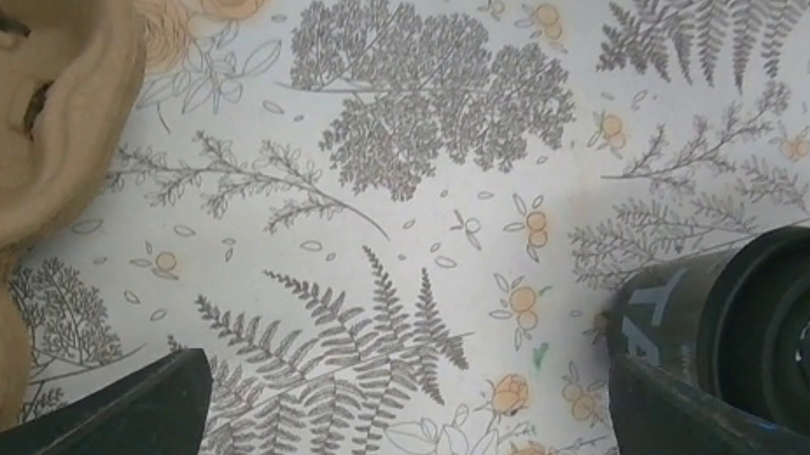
Q1. If someone said the black coffee cup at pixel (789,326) is to the right of the brown pulp cup carrier in this photo, would they be right? Answer in JSON.
A1. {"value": "yes"}

Q2. With a gradient filter shading the lower part of the frame, which of the black coffee cup or the brown pulp cup carrier receives heavier shading? Answer in JSON.
A2. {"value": "the black coffee cup"}

Q3. Does the brown pulp cup carrier fall inside the left half of the frame? Answer in JSON.
A3. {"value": "yes"}

Q4. To nudge the black coffee cup with the gripper, which way should the gripper head, left or right, from the camera's view? Answer in JSON.
A4. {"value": "right"}

